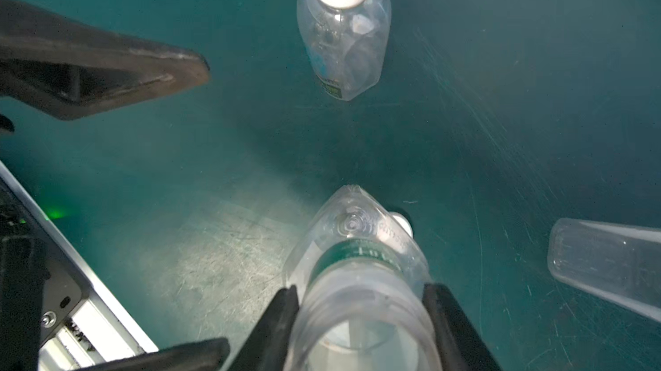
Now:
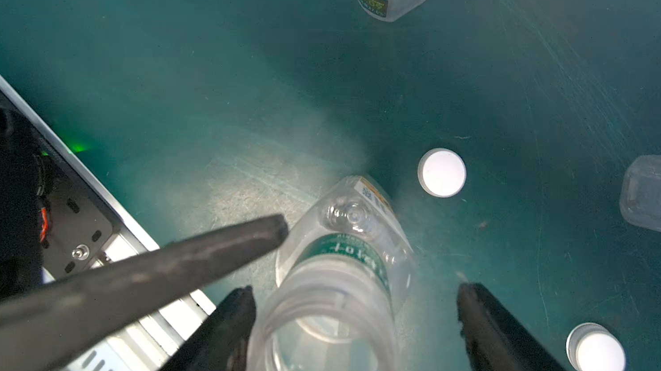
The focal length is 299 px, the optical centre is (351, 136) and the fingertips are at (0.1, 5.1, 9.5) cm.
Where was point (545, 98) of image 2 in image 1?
[479, 166]
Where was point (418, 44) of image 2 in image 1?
[371, 119]
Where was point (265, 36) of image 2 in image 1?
[238, 113]
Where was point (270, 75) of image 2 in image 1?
[241, 147]
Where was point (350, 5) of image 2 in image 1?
[312, 86]
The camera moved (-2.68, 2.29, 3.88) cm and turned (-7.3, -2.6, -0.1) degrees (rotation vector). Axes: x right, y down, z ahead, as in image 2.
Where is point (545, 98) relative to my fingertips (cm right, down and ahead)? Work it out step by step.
Match in image 1: (479, 166)
Lens distortion: small
With the camera's turn undone = (479, 166) rotated by (7.3, 2.6, 0.1) degrees = (495, 128)
Parallax in x = 495 − 545 = -50 px
Pixels from centre = 495 − 351 = 144 px
Depth = (focal length × move right − pixels from centre × move ahead) ÷ parallax = (299 × (-2.68) − 144 × 3.88) ÷ (-50) = (-801.32 − 558.72) ÷ (-50) = -1360.04 ÷ (-50) = 27.2 cm
Right of the camera ≈ 17.6 cm
Down from the camera ≈ -3.2 cm
From the fingertips = (right, down, depth) − fingertips = (17.6, -3.2, 27.2) − (0.1, 5.1, 9.5) = (17.5, -8.3, 17.7) cm
Would the fingertips close on that exact spot? no
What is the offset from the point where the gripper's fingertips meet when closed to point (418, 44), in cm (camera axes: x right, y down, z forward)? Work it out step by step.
Match in image 1: (371, 119)
Lens distortion: small, but non-square pixels can throw off triangulation
Depth by eye ≈ 28.4 cm
Right of the camera ≈ 6.4 cm
Down from the camera ≈ -8.2 cm
From the fingertips = (right, down, depth) − fingertips = (6.4, -8.2, 28.4) − (0.1, 5.1, 9.5) = (6.3, -13.3, 18.9) cm
Would the fingertips close on that exact spot? no
